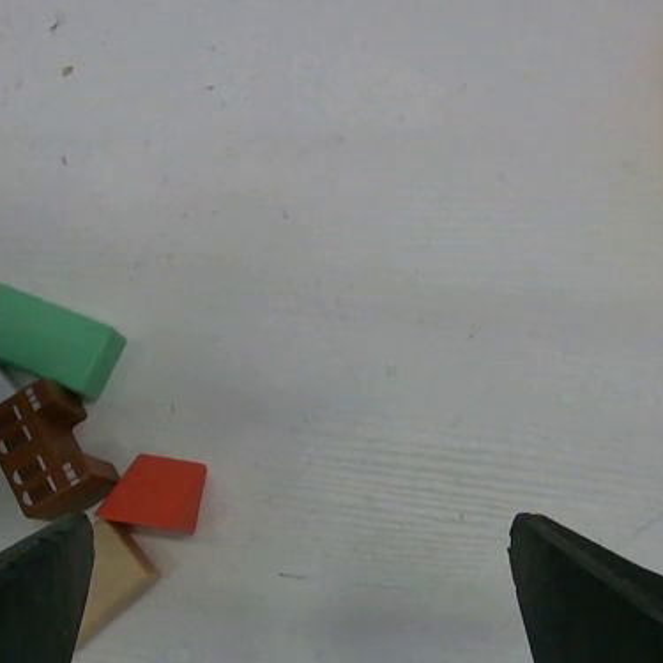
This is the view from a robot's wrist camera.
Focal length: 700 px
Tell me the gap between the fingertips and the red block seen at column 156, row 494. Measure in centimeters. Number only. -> 11.5
